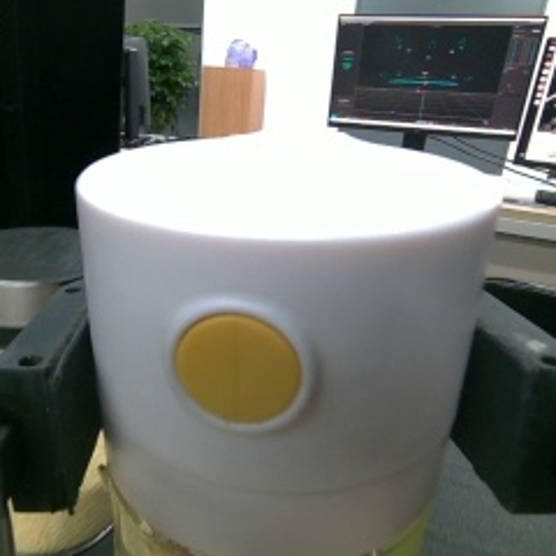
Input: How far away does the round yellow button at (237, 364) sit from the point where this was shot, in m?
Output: The camera is 0.047 m from the round yellow button at (237, 364).
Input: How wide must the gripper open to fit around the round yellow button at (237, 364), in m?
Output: About 0.012 m, judging by the image.
